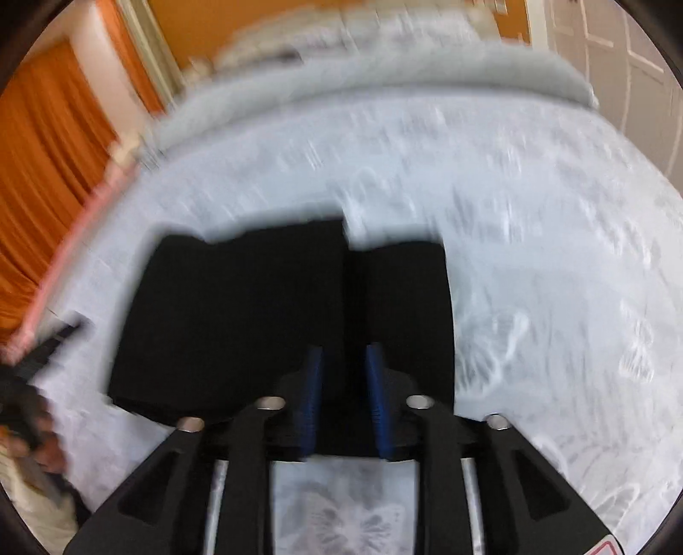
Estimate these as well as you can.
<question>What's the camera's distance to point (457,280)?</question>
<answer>219 mm</answer>
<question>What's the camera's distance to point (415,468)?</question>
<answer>144 mm</answer>
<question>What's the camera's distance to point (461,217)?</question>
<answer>259 mm</answer>
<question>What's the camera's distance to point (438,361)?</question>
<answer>164 mm</answer>
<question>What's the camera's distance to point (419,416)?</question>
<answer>72 mm</answer>
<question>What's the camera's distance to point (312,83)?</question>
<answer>637 mm</answer>
